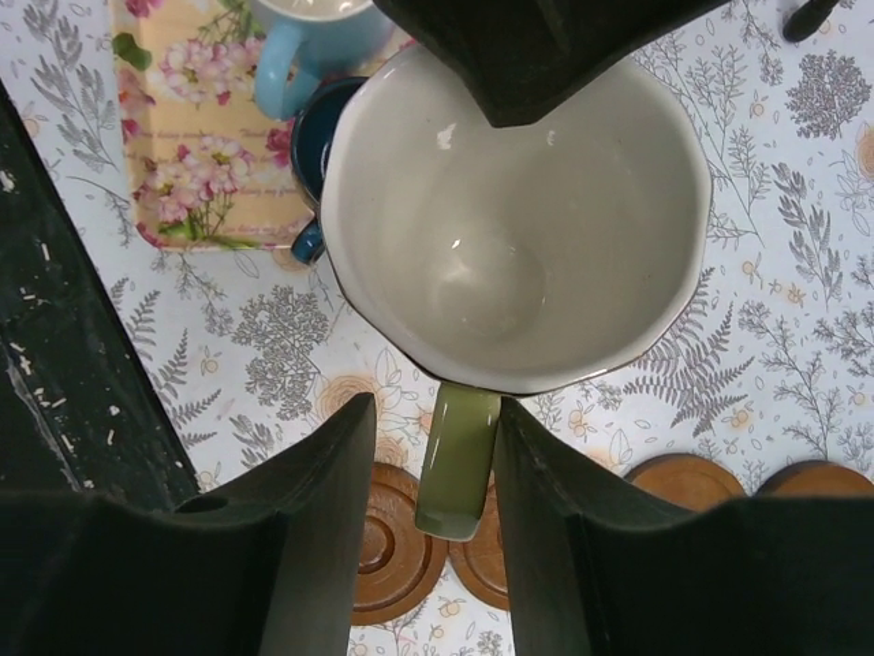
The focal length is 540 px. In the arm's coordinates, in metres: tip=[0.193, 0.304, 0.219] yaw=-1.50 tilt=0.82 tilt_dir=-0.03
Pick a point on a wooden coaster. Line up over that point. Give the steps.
Wooden coaster: at (402, 561)
Spot straight below the gripper: (432, 402)
Gap right in the picture ≈ 0.000 m
Gap up in the picture ≈ -0.143 m
Picture right, in the arm's axes = (cos(yaw), sin(yaw)) = (cos(-1.50), sin(-1.50)) = (0.071, -0.997)
Picture up, in the arm's axes = (-sin(yaw), cos(yaw)) = (0.997, 0.071)
Move = gap right · picture right + gap up · picture up = 0.000 · (0.071, -0.997) + (-0.143) · (0.997, 0.071) = (-0.143, -0.010) m
New position = tip + move = (0.193, 0.304) + (-0.143, -0.010) = (0.050, 0.294) m
Length of the move = √((-0.143)² + (-0.010)²) = 0.143 m
Lined up already (within 0.02 m)? 0.143 ≥ 0.02, so no
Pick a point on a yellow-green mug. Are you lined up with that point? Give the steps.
Yellow-green mug: at (523, 258)
Spot straight below the gripper: (432, 402)
Gap right in the picture ≈ 0.029 m
Gap up in the picture ≈ 0.041 m
Picture right, in the arm's axes = (cos(yaw), sin(yaw)) = (cos(-1.50), sin(-1.50)) = (0.071, -0.997)
Picture up, in the arm's axes = (-sin(yaw), cos(yaw)) = (0.997, 0.071)
Move = gap right · picture right + gap up · picture up = 0.029 · (0.071, -0.997) + 0.041 · (0.997, 0.071) = (0.043, -0.026) m
New position = tip + move = (0.193, 0.304) + (0.043, -0.026) = (0.236, 0.278) m
Length of the move = √(0.043² + (-0.026)²) = 0.050 m
Lined up (within 0.02 m)? 0.050 ≥ 0.02, so no
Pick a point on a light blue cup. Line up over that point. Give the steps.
Light blue cup: at (325, 37)
Spot straight below the gripper: (432, 402)
Gap right in the picture ≈ -0.040 m
Gap up in the picture ≈ 0.148 m
Picture right, in the arm's axes = (cos(yaw), sin(yaw)) = (cos(-1.50), sin(-1.50)) = (0.071, -0.997)
Picture up, in the arm's axes = (-sin(yaw), cos(yaw)) = (0.997, 0.071)
Move = gap right · picture right + gap up · picture up = -0.040 · (0.071, -0.997) + 0.148 · (0.997, 0.071) = (0.145, 0.050) m
New position = tip + move = (0.193, 0.304) + (0.145, 0.050) = (0.338, 0.354) m
Length of the move = √(0.145² + 0.050²) = 0.153 m
Lined up already (within 0.02 m)? 0.153 ≥ 0.02, so no
